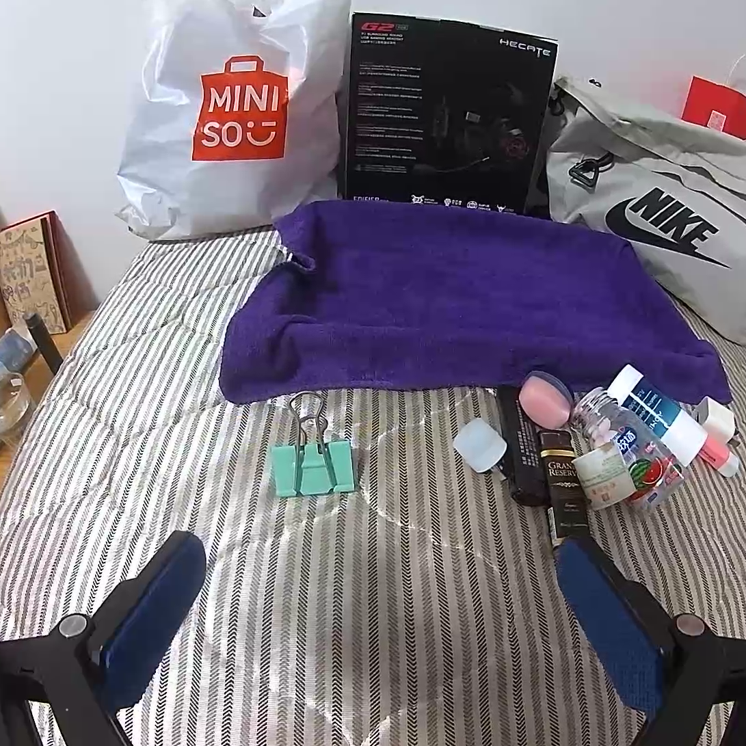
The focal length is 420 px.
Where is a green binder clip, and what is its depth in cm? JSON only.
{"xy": [306, 469], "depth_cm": 21.1}
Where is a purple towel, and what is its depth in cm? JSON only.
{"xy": [394, 296], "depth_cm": 31.9}
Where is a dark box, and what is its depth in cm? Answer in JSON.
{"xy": [447, 101], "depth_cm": 33.5}
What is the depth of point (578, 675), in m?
0.153
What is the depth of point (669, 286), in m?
0.366
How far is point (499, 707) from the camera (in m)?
0.146
